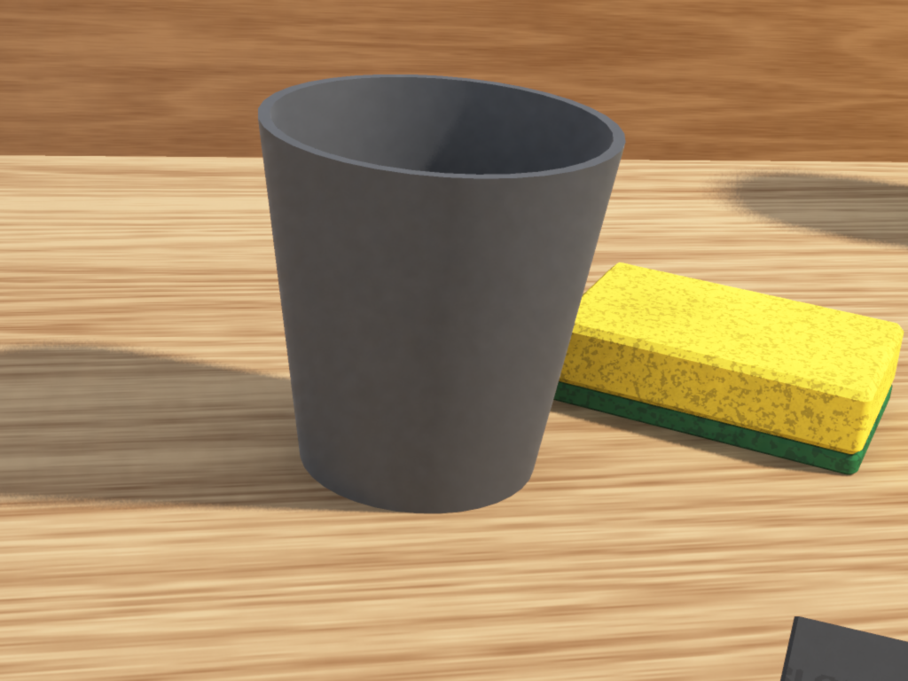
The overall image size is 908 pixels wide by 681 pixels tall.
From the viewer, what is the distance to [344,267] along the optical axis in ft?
1.189

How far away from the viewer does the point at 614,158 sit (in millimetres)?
370

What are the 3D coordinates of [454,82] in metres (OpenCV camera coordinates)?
(0.000, -0.070, 0.425)

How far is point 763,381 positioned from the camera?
0.431 meters

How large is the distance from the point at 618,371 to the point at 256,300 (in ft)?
0.435

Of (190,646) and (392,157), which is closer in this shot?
(190,646)

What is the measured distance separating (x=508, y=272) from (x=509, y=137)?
0.245ft

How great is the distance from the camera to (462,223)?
35.0cm

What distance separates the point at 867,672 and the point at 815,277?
1.050 feet

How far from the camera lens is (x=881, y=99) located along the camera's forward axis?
3.302 ft

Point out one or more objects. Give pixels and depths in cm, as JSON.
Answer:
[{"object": "sponge", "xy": [731, 365], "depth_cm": 43.4}]

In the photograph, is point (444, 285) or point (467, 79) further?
point (467, 79)

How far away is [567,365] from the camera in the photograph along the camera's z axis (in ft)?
1.490

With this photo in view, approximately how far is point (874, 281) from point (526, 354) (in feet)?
0.795

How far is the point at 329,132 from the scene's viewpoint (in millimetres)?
415

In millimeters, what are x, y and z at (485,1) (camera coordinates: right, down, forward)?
(19, -201, 922)

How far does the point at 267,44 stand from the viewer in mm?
904

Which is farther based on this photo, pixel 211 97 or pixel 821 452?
pixel 211 97
